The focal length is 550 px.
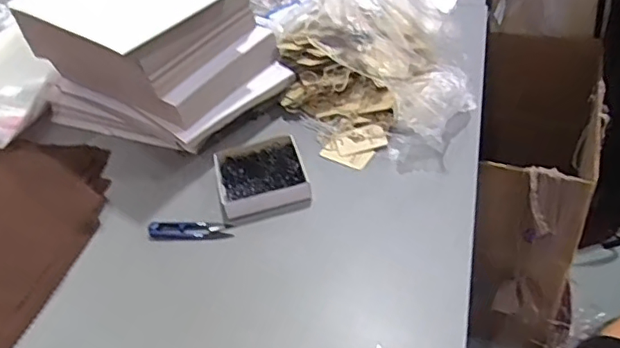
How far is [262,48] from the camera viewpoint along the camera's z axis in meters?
0.775

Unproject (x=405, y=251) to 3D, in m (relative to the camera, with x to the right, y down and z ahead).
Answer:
(0.106, 0.086, 0.611)

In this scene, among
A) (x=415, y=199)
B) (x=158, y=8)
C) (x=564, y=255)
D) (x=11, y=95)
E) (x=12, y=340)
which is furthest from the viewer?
(x=564, y=255)

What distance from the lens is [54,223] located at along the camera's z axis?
67.4 centimetres

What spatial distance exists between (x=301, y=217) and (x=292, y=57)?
263 millimetres

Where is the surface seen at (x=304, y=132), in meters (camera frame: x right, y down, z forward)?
(-0.007, -0.056, 0.745)

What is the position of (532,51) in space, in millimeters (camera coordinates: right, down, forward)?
(464, -256, 1151)

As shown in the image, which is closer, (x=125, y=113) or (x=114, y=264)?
(x=114, y=264)

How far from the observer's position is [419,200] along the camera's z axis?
0.650m

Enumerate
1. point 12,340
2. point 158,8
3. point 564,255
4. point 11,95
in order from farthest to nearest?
point 564,255, point 11,95, point 158,8, point 12,340

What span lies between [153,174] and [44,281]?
7.40 inches

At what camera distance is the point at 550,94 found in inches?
47.75

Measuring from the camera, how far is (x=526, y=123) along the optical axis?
1.245 m

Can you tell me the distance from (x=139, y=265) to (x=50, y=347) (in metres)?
0.117

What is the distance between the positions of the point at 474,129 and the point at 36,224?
56.4 cm

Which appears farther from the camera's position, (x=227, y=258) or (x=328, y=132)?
(x=328, y=132)

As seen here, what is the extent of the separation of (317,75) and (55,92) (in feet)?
1.333

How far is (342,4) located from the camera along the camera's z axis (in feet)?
2.522

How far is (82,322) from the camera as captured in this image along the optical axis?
561 millimetres

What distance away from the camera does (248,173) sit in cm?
69.9

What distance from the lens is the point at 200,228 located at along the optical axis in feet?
2.119

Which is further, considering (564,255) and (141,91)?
(564,255)

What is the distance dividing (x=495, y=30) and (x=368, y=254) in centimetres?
73.3
